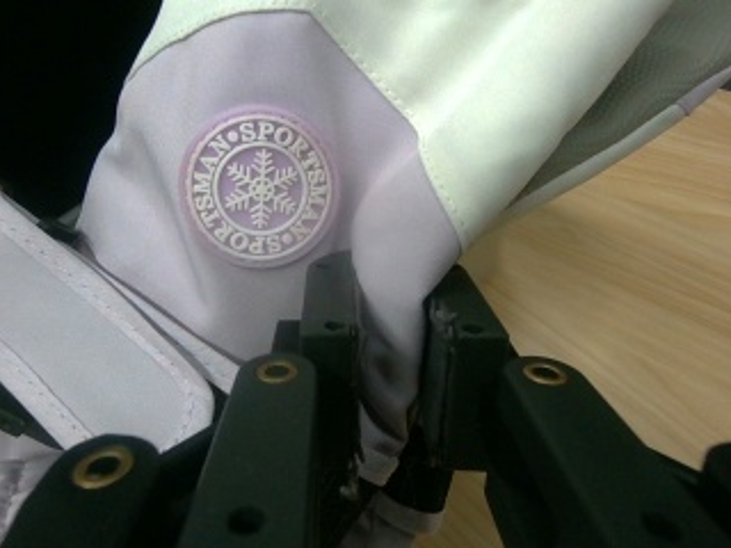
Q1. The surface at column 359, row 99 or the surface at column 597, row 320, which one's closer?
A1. the surface at column 359, row 99

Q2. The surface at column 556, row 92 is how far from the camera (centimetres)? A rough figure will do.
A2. 8 centimeters

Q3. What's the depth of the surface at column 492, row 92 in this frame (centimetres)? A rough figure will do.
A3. 8 centimeters

